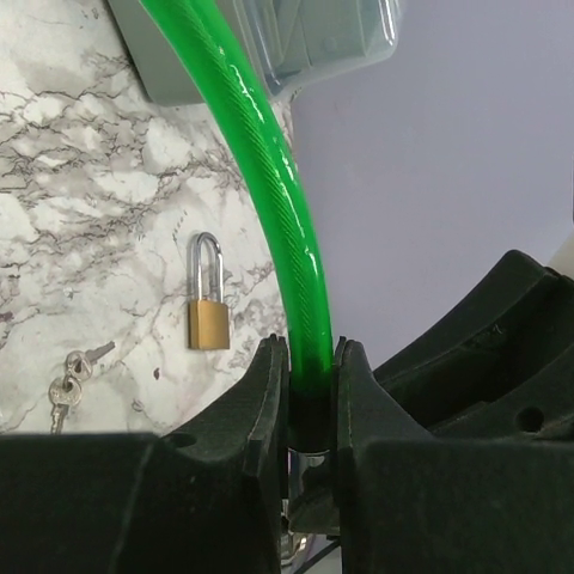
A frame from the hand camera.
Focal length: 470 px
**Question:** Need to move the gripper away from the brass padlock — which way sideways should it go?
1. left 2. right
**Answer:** 2

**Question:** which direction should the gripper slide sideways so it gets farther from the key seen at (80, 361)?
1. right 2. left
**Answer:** 1

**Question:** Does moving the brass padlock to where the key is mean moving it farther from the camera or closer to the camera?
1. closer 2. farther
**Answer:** 1

